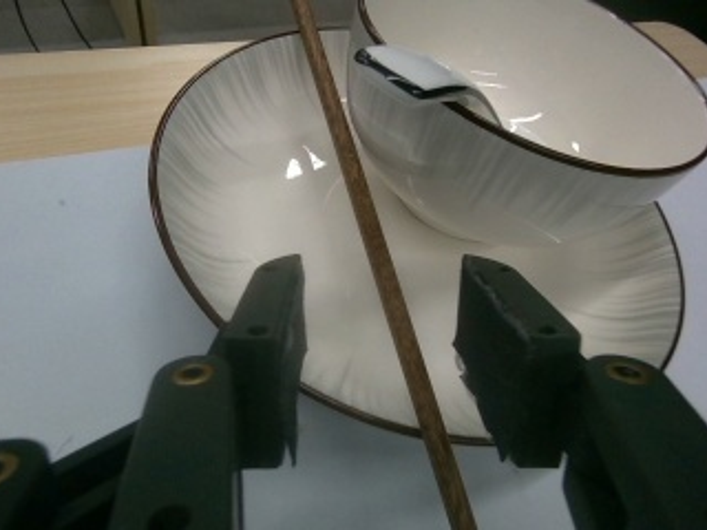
depth from camera for the white plate at [233, 175]
A rough figure will do. The camera is 17 centimetres from the white plate at [233, 175].
Please identify which of the spot at pixel [524, 270] and the spot at pixel [332, 414] is nearest the camera. That would be the spot at pixel [332, 414].
Range to the brown chopstick at [370, 232]? A rough figure will do. Roughly 12 centimetres.
What distance separates the spot at pixel [85, 314] from the camera? A rough figure will do. It's 14 centimetres away.
